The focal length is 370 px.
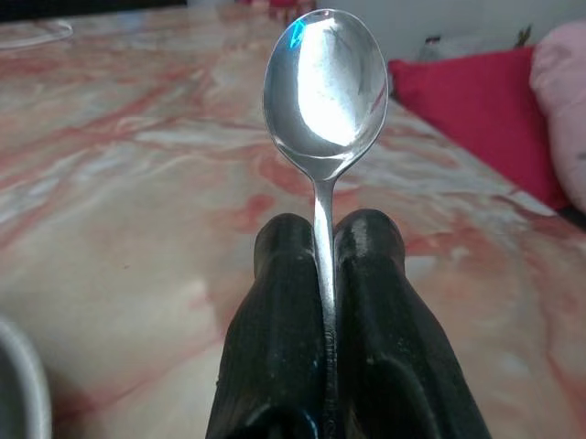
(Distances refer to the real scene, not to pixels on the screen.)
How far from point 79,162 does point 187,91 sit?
0.505 ft

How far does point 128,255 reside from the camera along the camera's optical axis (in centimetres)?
21.8

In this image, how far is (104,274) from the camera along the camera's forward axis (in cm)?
20.7

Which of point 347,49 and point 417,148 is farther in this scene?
point 417,148

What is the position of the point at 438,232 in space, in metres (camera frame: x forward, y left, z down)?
(0.234, -0.089, 0.008)

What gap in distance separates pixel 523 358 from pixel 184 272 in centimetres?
17.4

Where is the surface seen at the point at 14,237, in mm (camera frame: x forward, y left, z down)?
(230, 175, 11)

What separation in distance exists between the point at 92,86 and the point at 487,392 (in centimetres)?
46.6

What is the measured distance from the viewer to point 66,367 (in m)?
0.165

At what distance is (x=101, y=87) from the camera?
0.417 meters

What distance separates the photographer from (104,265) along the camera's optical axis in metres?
0.212

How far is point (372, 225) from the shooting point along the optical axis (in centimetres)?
9.1

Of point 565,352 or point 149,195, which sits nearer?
point 565,352

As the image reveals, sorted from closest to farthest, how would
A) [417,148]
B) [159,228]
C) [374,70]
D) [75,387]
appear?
[374,70] < [75,387] < [159,228] < [417,148]

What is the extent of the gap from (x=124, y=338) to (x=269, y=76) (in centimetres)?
13.8

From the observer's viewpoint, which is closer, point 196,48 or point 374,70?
point 374,70

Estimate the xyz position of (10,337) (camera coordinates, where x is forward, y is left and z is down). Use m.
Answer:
(0.144, 0.111, 0.046)

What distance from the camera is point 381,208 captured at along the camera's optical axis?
0.826 feet

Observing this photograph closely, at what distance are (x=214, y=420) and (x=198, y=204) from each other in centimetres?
21.0

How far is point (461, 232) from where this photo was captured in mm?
234

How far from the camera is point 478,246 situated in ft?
0.738

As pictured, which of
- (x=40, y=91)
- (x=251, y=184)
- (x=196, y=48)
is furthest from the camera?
(x=196, y=48)

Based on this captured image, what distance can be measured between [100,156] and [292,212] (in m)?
0.173
